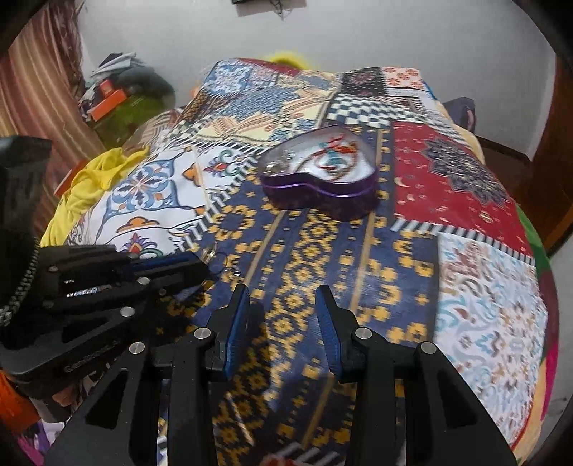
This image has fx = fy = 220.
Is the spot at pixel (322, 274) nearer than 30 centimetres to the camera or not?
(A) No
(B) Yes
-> B
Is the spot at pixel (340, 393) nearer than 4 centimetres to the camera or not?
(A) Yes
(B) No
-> B
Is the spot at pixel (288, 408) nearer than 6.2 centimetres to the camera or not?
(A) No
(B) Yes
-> A
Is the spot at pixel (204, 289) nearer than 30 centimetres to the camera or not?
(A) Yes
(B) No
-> A
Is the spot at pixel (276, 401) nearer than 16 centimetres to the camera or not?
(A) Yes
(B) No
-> A
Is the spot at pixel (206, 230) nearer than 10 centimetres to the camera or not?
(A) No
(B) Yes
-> A
